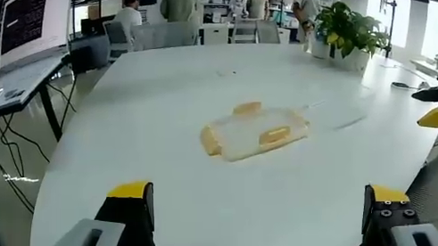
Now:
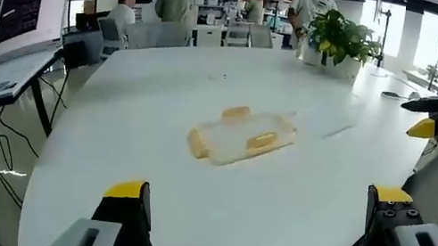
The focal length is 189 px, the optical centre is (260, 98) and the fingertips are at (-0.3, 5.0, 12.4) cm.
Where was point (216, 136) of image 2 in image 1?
[227, 133]
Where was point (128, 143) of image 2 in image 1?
[138, 145]
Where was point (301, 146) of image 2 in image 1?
[314, 139]
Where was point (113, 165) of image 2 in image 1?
[122, 167]
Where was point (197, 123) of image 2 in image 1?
[209, 121]
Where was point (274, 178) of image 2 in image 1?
[287, 173]
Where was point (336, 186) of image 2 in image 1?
[349, 179]
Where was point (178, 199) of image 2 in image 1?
[189, 197]
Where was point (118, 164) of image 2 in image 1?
[127, 166]
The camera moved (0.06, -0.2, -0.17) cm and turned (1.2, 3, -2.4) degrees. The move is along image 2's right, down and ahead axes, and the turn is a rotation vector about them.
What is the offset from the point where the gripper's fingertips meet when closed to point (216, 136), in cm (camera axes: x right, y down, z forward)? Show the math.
Match in image 1: (227, 133)
Lens distortion: small
Without the rotation = (227, 133) rotated by (-1.2, -3, 2.4) degrees = (215, 136)
Shift in x = 215 - 216 = -1 px, too small to triangulate
Depth by eye ~ 32.7 cm
Right of the camera ~ -7.9 cm
Down from the camera ~ 6.8 cm
Offset = (right, down, depth) - fingertips = (-7.9, 6.8, 32.7) - (-0.3, 5.0, 12.4) = (-7.6, 1.8, 20.3) cm
Would the fingertips close on that exact spot? no
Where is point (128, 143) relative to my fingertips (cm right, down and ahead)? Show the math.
Match in image 1: (138, 145)
Lens distortion: too large to triangulate
Depth by eye ~ 25.6 cm
Right of the camera ~ -22.3 cm
Down from the camera ~ 7.7 cm
Offset = (right, down, depth) - fingertips = (-22.3, 7.7, 25.6) - (-0.3, 5.0, 12.4) = (-22.0, 2.7, 13.2) cm
Would the fingertips close on that exact spot? no
